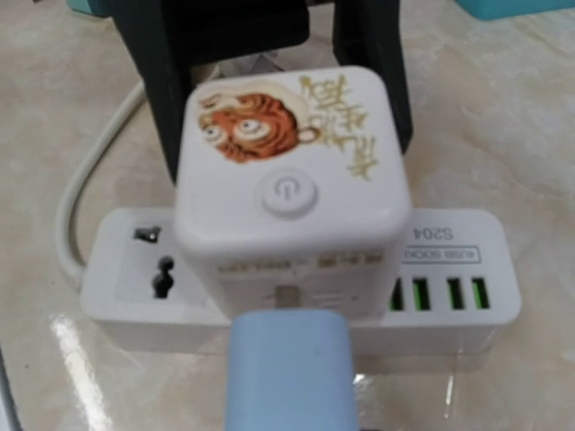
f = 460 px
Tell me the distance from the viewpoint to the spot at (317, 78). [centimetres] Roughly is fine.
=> 12 centimetres
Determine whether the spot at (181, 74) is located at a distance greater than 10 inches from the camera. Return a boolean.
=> False
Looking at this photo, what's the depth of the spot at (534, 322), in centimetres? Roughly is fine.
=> 18 centimetres
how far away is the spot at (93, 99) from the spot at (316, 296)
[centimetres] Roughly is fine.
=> 21 centimetres
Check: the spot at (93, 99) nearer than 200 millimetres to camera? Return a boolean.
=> False
